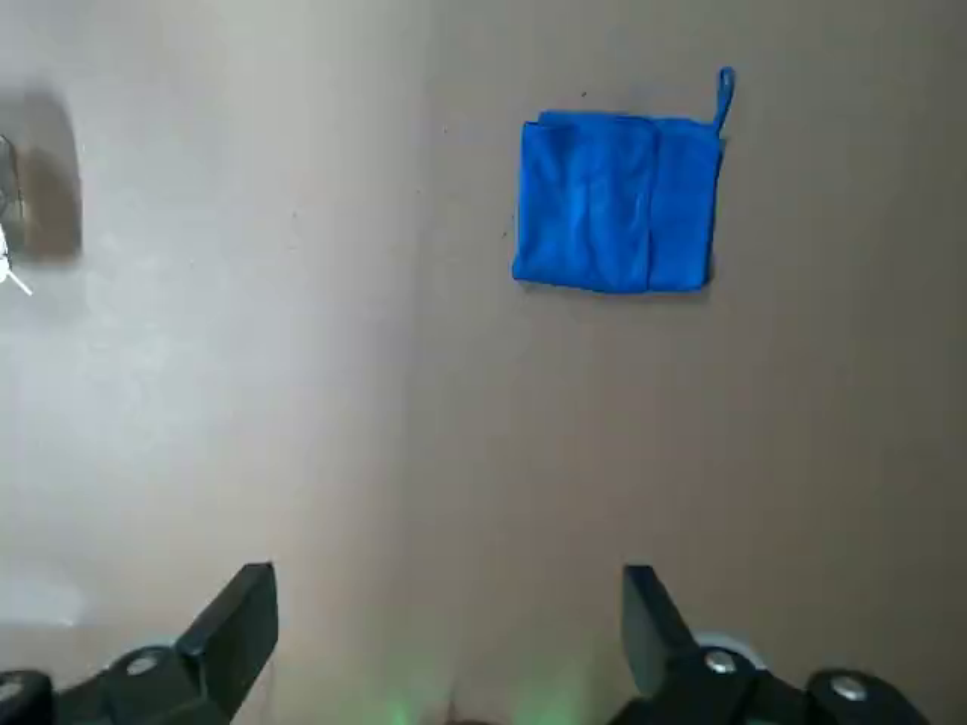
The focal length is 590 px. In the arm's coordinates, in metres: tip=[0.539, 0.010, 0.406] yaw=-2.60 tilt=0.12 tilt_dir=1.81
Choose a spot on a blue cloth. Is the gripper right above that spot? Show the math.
Blue cloth: at (615, 215)
Spot straight below the gripper: (493, 326)
Offset right in the image ≈ 0.106 m
Offset up in the image ≈ 0.099 m
Image right, in the arm's axes = (cos(yaw), sin(yaw)) = (cos(-2.60), sin(-2.60)) = (-0.857, -0.516)
Image up, in the arm's axes = (-sin(yaw), cos(yaw)) = (0.516, -0.857)
Move = offset right · image right + offset up · image up = 0.106 · (-0.857, -0.516) + 0.099 · (0.516, -0.857) = (-0.040, -0.140) m
Target = tip + move = (0.539, 0.010) + (-0.040, -0.140) = (0.499, -0.130) m
Distance to move = √((-0.040)² + (-0.140)²) = 0.146 m
Lined up (within 0.02 m)? 0.146 ≥ 0.02, so no
